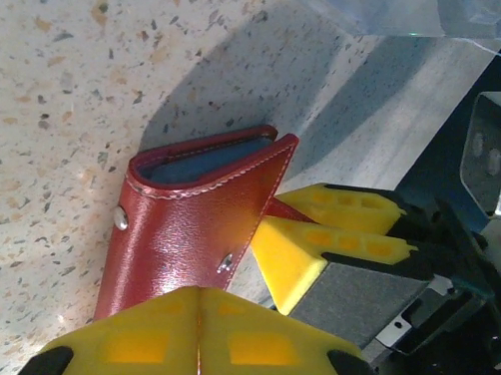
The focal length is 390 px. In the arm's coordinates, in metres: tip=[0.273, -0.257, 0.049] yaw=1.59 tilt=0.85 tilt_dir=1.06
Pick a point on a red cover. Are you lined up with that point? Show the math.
Red cover: pixel (184, 229)
Where the gripper would land if it went straight down: (124, 230)
Error right in the picture ≈ 0.015 m
Error up in the picture ≈ -0.008 m
Picture right, in the arm's axes = (cos(yaw), sin(yaw)) = (cos(1.59), sin(1.59)) = (-0.019, 1.000)
Picture up, in the arm's axes = (-sin(yaw), cos(yaw)) = (-1.000, -0.019)
Move = error right × picture right + error up × picture up = 0.015 × (-0.019, 1.000) + (-0.008) × (-1.000, -0.019) = (0.008, 0.015) m
New position = tip + move = (0.273, -0.257) + (0.008, 0.015) = (0.281, -0.242) m
Distance to move = √(0.008² + 0.015²) = 0.017 m
Lined up (within 0.02 m)? 0.017 < 0.02, so yes
